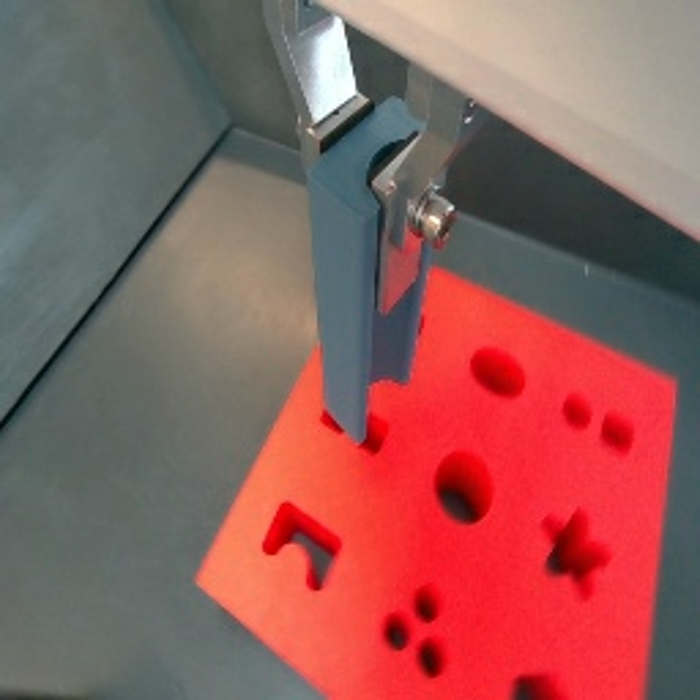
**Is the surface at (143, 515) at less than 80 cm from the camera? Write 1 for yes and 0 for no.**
1

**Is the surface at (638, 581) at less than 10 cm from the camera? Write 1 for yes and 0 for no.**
0

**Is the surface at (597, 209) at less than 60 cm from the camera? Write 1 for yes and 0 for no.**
1

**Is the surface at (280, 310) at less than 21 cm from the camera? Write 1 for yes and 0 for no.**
0

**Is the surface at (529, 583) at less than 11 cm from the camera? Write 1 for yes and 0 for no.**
0

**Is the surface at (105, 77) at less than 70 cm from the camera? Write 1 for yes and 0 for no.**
1

